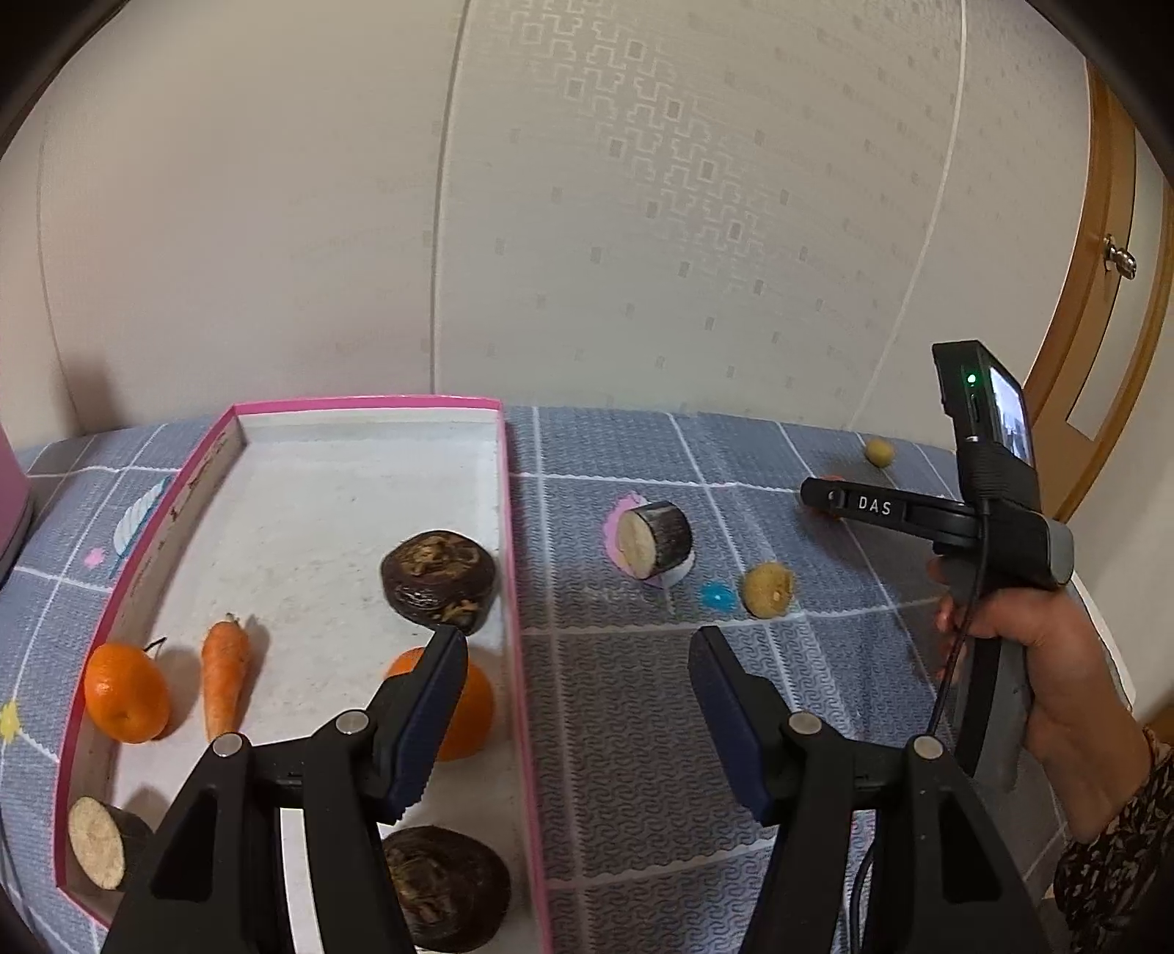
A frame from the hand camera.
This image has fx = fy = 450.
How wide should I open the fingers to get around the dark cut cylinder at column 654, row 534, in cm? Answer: 3.5 cm
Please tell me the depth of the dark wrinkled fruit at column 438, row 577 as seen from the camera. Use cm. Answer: 16.6 cm
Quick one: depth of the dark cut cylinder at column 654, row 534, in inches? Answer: 7.8 in
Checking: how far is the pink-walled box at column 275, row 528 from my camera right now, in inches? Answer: 7.8 in
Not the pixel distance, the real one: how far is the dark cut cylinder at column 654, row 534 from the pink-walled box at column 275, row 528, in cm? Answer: 19.1 cm
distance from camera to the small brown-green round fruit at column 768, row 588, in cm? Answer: 19.5 cm
